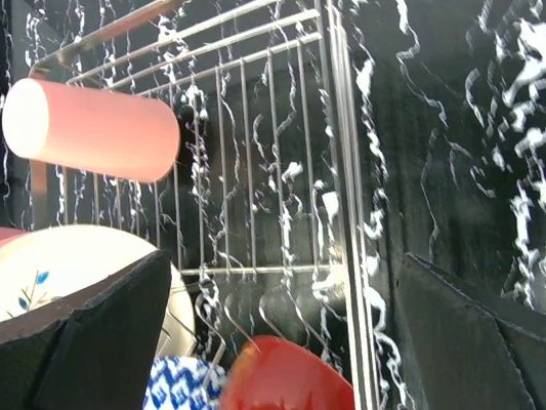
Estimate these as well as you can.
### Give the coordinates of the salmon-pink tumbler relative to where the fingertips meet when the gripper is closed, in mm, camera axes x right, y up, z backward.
(-145, 84, -189)

